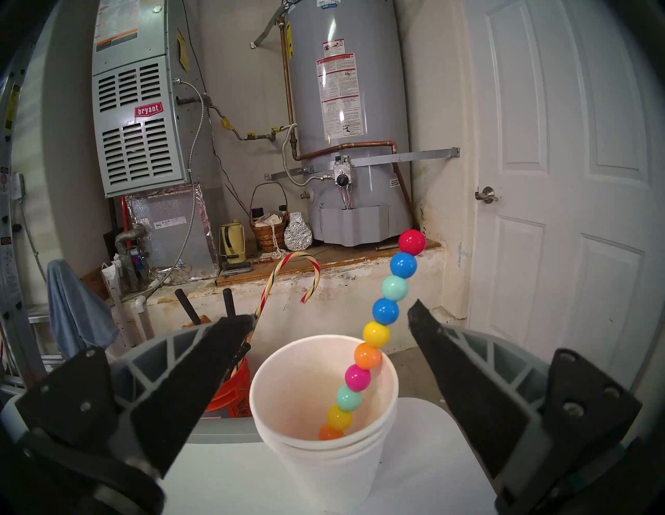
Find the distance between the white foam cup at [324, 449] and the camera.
0.4 feet from the camera.
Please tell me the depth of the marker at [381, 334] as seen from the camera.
I'd say 0.5 feet.
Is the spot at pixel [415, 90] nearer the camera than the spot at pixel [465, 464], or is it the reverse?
Closer: the spot at pixel [465, 464]
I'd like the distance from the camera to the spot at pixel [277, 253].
About 4.4 feet from the camera.
